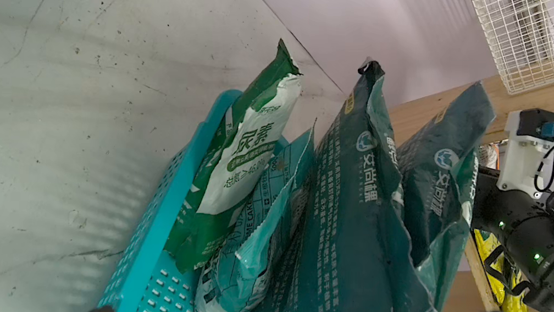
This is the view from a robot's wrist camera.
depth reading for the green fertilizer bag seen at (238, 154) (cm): 29.2
